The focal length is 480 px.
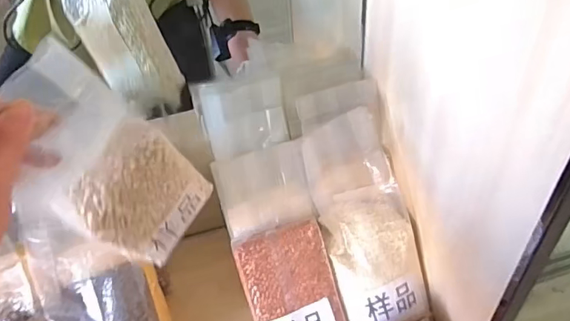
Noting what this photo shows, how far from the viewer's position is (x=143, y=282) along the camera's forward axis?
0.478 meters

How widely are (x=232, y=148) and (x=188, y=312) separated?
20.4cm

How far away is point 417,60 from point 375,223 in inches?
7.01

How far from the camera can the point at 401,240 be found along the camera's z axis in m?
0.507

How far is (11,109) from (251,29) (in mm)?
725

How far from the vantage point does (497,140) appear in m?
0.339

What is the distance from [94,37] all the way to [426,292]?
0.478 metres

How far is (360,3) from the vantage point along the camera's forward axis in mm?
510

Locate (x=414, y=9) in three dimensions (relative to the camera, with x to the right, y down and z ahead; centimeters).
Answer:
(10.8, -12.6, 40.7)

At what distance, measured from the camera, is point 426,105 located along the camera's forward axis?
430mm

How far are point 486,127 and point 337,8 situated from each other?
304 millimetres

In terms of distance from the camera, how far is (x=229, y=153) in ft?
1.761

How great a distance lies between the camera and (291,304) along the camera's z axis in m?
0.491

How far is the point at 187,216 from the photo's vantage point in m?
0.429

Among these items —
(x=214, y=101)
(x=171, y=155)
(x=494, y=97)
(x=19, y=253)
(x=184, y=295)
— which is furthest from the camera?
(x=184, y=295)

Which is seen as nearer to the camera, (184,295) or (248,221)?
(248,221)

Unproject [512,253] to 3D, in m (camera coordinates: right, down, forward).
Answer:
(0.162, 0.066, 0.353)

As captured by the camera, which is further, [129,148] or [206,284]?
[206,284]

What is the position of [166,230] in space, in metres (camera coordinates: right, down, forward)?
(-0.103, 0.060, 0.411)

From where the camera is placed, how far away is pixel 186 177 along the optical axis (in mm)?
402

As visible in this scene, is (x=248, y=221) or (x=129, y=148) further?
(x=248, y=221)

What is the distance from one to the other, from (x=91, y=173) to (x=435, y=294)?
368 mm

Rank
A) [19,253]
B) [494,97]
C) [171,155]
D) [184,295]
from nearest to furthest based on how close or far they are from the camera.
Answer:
1. [494,97]
2. [171,155]
3. [19,253]
4. [184,295]
